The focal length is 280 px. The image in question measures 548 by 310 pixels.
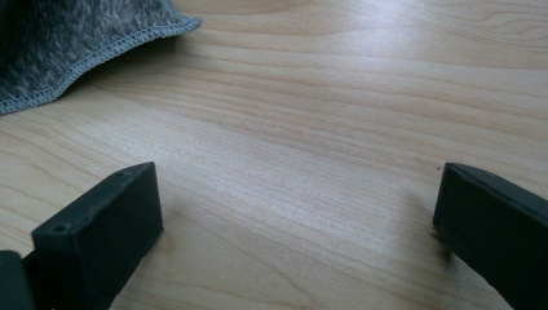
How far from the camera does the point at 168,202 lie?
0.323ft

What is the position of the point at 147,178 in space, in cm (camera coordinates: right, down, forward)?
(-3.5, 0.7, 7.8)

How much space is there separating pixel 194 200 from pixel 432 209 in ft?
0.273

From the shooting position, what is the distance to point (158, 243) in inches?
3.63

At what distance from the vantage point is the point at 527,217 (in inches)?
2.25

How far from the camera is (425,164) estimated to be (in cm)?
10.5

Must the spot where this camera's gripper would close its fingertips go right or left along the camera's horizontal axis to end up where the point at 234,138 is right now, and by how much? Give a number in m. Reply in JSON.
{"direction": "left", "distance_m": 0.024}

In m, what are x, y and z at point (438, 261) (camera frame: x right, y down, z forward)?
(0.053, 0.035, 0.090)

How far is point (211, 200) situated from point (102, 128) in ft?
0.185

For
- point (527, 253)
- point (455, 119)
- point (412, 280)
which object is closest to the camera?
point (527, 253)

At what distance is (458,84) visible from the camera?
0.122 m

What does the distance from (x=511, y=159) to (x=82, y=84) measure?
17.9 cm

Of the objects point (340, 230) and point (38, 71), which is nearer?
point (340, 230)

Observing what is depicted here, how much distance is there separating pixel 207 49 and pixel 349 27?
0.233 feet

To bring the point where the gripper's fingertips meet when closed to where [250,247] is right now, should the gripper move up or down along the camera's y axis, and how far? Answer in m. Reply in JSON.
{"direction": "down", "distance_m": 0.024}

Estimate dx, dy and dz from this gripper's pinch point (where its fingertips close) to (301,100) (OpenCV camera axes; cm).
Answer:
(0.3, -3.0, 0.7)

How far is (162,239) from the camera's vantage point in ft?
0.304

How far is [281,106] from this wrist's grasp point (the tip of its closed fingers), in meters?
0.028

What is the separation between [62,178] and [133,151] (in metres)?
0.027

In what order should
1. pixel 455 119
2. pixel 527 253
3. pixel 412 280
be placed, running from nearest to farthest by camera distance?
pixel 527 253 → pixel 412 280 → pixel 455 119

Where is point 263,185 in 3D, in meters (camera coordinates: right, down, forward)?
(-0.004, 0.011, 0.101)

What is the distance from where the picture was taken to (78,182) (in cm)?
10.3

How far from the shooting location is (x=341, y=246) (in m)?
0.092

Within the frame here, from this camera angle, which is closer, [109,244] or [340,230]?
[109,244]

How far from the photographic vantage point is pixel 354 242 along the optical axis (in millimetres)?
92

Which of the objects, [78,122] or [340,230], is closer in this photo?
[340,230]

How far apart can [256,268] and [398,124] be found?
0.255 feet
